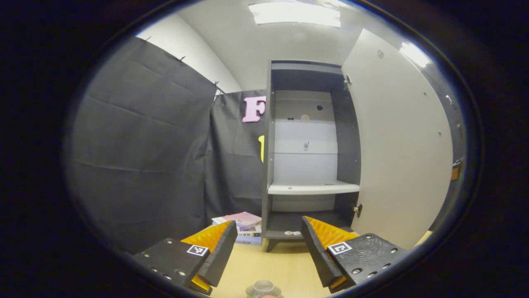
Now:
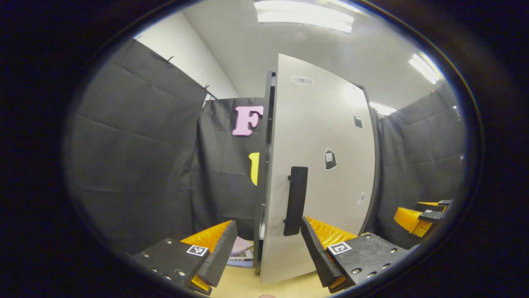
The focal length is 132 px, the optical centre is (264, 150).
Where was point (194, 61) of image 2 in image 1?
[201, 61]
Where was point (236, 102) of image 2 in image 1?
[244, 94]
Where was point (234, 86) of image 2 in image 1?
[239, 82]
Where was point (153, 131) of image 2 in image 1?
[171, 118]
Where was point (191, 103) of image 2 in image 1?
[204, 97]
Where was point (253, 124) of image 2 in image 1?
[261, 111]
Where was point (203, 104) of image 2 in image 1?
[214, 98]
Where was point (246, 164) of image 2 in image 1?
[256, 147]
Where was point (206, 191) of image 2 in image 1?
[219, 173]
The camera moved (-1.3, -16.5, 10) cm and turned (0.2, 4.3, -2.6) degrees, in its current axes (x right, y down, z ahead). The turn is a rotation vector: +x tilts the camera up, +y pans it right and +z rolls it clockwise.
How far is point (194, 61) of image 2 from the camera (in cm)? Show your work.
Match in image 1: (201, 61)
Lens distortion: too large to triangulate
Depth ≈ 130.3 cm
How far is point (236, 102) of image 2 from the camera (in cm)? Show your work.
Match in image 1: (244, 94)
Lens distortion: too large to triangulate
Depth ≈ 122.2 cm
